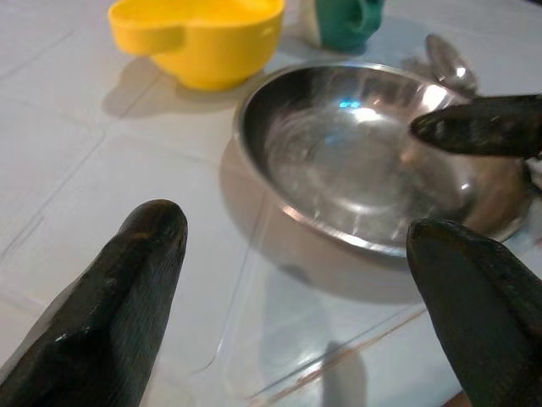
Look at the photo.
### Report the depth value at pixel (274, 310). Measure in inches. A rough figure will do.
6 in

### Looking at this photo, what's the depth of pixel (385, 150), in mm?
217 mm

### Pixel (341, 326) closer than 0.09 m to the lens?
no

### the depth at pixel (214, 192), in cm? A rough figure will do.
18 cm

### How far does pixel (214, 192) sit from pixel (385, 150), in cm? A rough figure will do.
11 cm

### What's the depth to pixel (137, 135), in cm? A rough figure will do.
21 cm

